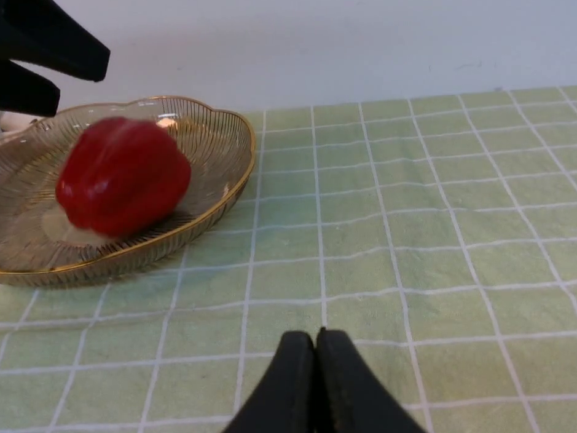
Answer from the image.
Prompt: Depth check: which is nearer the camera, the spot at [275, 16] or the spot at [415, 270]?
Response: the spot at [415, 270]

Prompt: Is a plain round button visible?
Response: no

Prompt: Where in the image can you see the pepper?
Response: [121, 175]

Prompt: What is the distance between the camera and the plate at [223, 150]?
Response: 0.467 m

